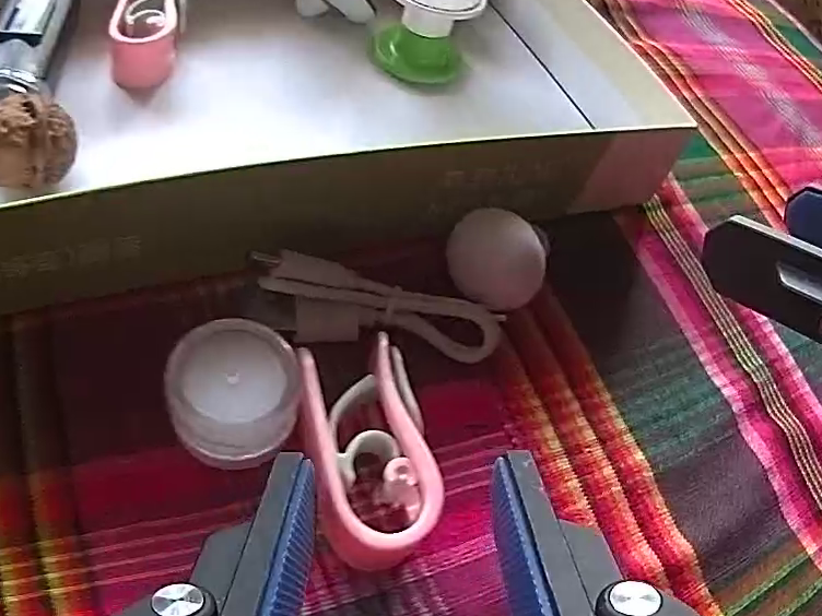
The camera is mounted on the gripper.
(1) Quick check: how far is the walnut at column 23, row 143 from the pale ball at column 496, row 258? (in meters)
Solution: 0.120 meters
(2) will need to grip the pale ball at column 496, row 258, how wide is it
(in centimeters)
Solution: 2.6 centimeters
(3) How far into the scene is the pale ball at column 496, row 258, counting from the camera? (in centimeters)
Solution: 16.0 centimeters
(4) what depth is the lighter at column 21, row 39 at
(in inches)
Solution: 6.5 inches
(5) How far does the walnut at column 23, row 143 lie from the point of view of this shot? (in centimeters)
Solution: 14.3 centimeters
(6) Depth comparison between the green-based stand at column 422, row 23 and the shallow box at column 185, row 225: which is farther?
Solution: the green-based stand
